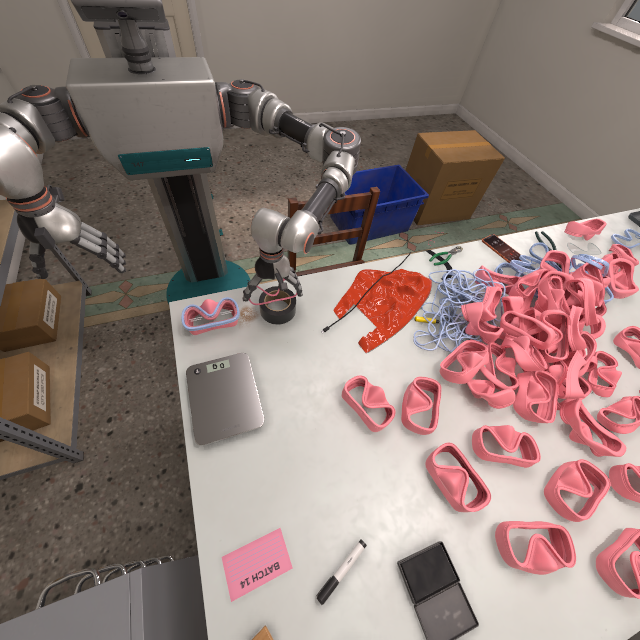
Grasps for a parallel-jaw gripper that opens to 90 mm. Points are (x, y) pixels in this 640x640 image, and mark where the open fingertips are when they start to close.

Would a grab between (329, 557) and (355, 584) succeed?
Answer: Yes

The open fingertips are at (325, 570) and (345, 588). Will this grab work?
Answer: Yes

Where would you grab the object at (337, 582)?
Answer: [[335, 561], [350, 580]]

